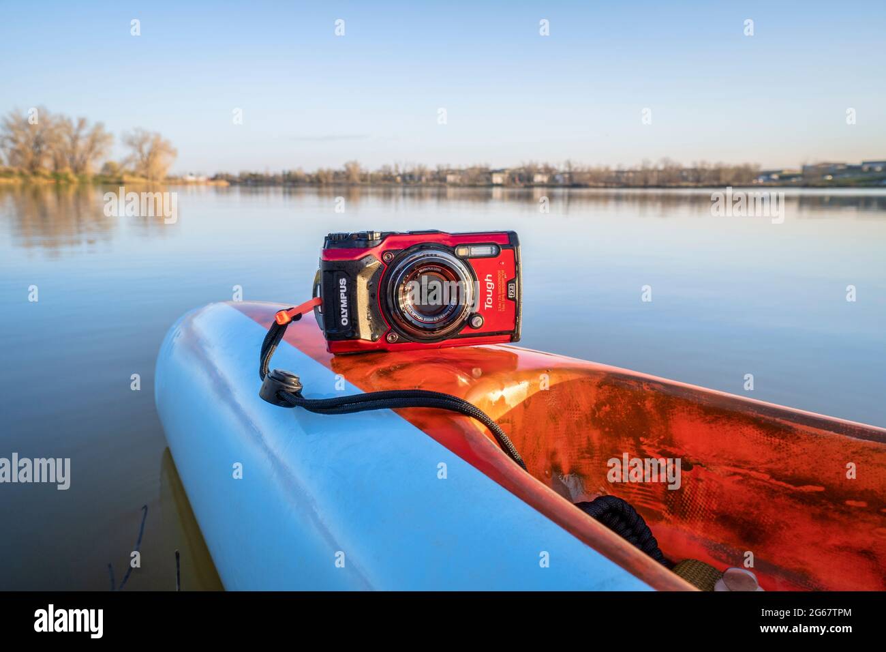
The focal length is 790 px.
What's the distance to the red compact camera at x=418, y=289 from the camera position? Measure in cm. 43.5 cm
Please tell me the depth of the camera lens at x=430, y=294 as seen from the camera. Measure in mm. 437 mm
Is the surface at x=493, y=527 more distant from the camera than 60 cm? Nope
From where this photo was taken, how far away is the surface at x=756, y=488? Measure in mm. 432 mm
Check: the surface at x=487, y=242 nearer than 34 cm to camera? Nope
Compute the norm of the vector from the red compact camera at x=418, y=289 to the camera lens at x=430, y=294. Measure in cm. 0.7 cm
